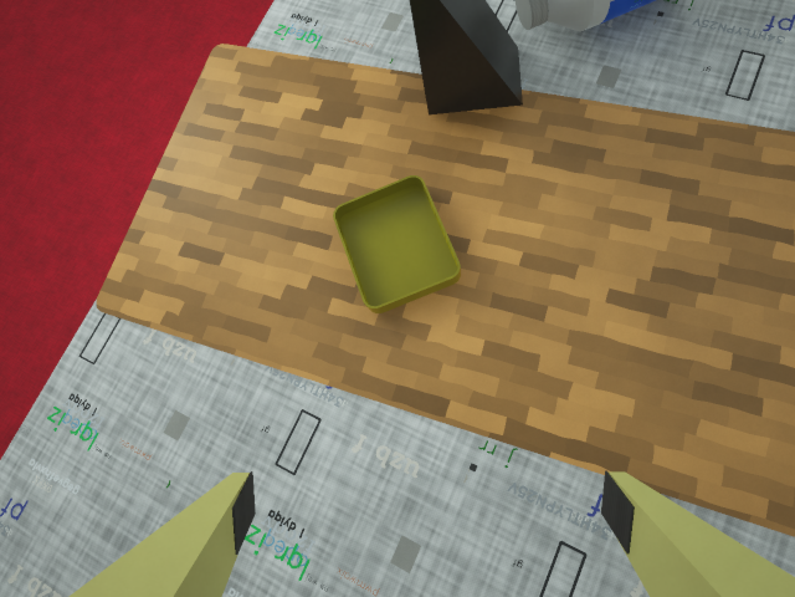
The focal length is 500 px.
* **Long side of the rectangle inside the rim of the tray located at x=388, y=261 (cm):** 8 centimetres
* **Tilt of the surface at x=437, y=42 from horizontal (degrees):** 90°
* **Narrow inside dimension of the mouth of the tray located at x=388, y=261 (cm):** 7 centimetres
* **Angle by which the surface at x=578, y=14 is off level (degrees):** 88°
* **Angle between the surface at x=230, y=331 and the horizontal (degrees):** 0°
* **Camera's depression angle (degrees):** 72°
